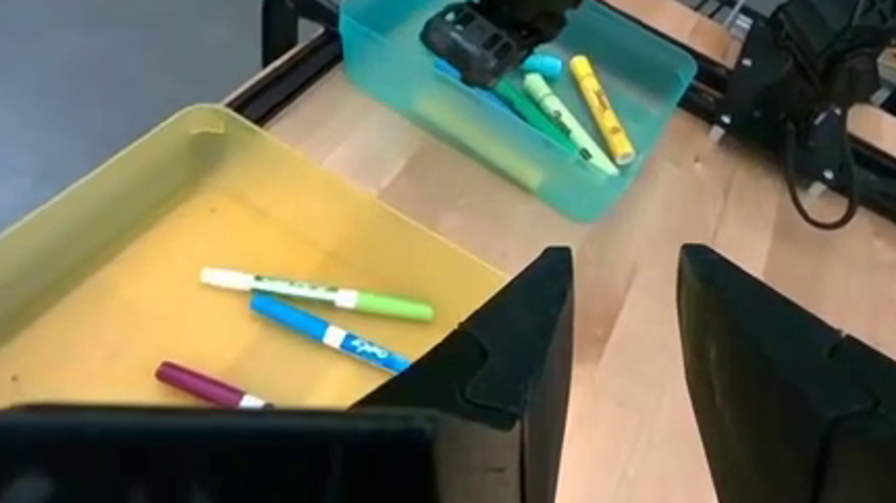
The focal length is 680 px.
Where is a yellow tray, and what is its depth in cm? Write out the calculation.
Pixel: (50, 321)
Edge pixels: (99, 169), (249, 391)
Size in pixels = √((249 - 99)² + (391 - 169)²) = 268 px
Real size ≈ 14.4 cm
Depth = focal length · real size / size in pixels = 680 · 14.4 / 268 = 36.5 cm
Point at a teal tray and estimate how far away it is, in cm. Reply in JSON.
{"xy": [647, 67], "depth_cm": 62.4}
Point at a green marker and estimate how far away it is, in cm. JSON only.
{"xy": [356, 300], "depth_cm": 41.0}
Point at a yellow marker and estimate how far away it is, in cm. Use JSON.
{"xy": [595, 98], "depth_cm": 59.4}
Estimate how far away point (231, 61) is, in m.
1.53
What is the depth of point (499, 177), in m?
0.53
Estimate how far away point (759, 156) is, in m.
0.64
